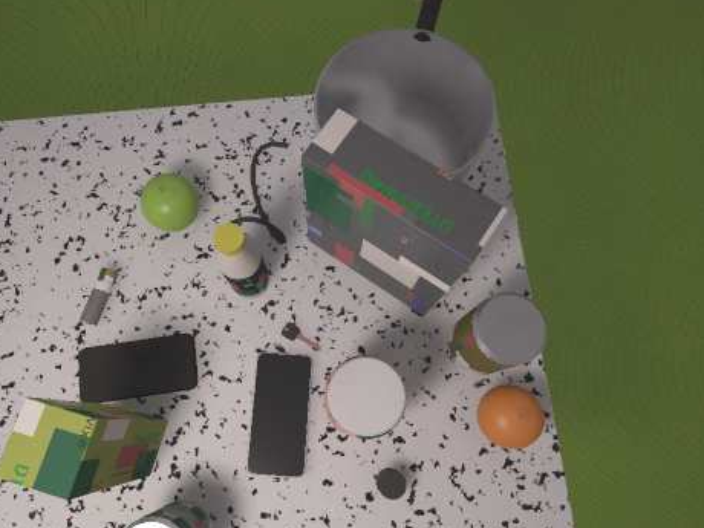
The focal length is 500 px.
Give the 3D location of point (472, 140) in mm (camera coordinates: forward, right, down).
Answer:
(652, 146, -152)

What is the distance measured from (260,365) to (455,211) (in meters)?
0.294

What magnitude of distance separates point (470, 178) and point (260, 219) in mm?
278

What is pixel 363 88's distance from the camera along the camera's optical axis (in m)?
0.689

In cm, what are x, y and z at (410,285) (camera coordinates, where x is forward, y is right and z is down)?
(55.7, 6.3, 2.4)

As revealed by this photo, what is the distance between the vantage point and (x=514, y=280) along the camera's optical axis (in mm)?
644

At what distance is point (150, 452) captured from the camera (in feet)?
1.739

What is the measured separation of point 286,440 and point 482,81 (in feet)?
1.519

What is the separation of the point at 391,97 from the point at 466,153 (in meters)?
0.131

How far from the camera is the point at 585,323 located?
1502mm

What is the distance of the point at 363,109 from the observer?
703mm

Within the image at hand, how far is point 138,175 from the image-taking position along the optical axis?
66.1cm

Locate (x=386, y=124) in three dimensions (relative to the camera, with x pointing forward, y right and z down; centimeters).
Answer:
(69.8, 4.4, -18.5)

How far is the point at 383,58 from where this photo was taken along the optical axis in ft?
2.129

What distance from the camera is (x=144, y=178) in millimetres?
661

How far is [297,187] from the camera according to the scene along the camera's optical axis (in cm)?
66.8
